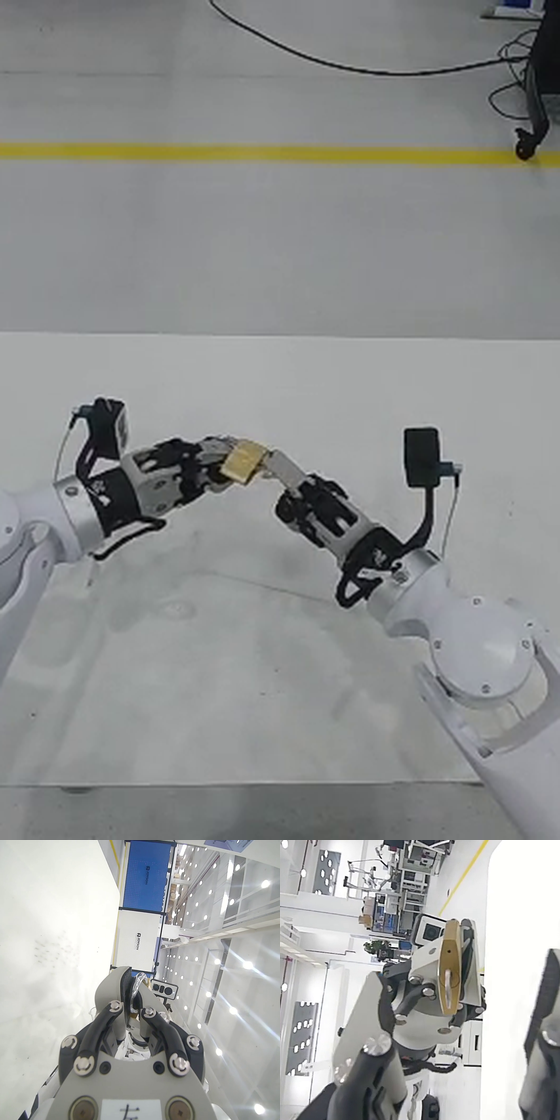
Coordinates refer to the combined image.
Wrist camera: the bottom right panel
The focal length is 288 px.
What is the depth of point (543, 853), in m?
0.414
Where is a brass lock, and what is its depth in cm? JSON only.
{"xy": [451, 968], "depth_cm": 16.8}
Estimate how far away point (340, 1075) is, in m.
0.085
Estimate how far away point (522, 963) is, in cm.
45.6
